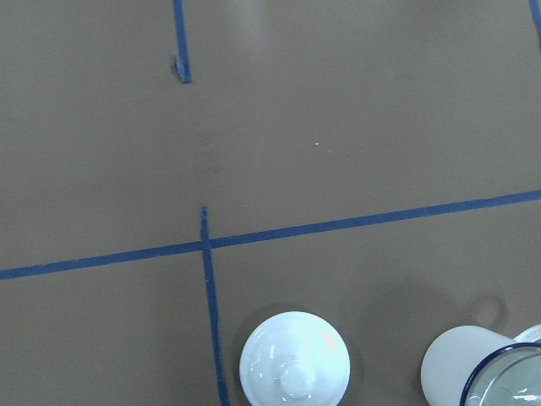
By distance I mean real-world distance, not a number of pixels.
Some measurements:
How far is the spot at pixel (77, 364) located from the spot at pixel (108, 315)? 5.6 cm.
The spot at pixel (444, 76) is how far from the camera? 41.9 cm.
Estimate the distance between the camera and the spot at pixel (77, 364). 39.3 cm.
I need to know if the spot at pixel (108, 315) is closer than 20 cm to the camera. No.
